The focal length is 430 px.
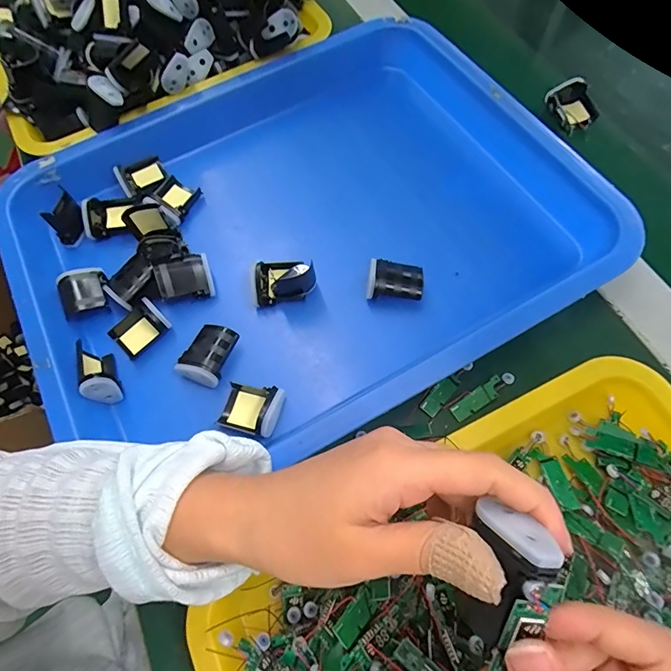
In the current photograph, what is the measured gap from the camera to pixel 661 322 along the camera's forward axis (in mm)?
327

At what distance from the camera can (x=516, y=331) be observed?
291 millimetres

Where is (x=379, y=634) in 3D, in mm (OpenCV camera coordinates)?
(24, 161, 231)

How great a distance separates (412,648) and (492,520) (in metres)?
0.12

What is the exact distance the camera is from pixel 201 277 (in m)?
0.34

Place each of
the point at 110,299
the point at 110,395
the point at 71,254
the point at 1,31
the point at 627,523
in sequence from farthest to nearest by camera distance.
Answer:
the point at 1,31 > the point at 71,254 > the point at 110,299 > the point at 110,395 > the point at 627,523

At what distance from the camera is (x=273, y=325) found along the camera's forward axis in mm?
345

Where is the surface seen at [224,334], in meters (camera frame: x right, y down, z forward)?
(-0.083, -0.001, 0.322)

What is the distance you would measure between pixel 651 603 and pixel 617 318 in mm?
191

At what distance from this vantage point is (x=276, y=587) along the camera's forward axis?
265 millimetres

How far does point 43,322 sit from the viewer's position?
0.32 meters

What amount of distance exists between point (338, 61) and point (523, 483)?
42.0 centimetres

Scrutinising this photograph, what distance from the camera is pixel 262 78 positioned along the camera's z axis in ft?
1.35

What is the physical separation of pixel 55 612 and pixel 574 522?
1.199 feet

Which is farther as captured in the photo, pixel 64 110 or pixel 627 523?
pixel 64 110

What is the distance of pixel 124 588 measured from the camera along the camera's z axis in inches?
7.09

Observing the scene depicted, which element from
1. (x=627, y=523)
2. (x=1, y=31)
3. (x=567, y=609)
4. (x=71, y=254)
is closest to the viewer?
(x=567, y=609)

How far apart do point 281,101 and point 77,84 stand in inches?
7.21

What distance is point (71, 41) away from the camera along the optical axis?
406 mm

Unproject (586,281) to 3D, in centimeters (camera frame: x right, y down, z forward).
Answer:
(17.4, -3.7, 30.2)

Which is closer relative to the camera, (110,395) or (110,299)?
(110,395)

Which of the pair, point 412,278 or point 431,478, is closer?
point 431,478

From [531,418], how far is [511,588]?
0.522ft
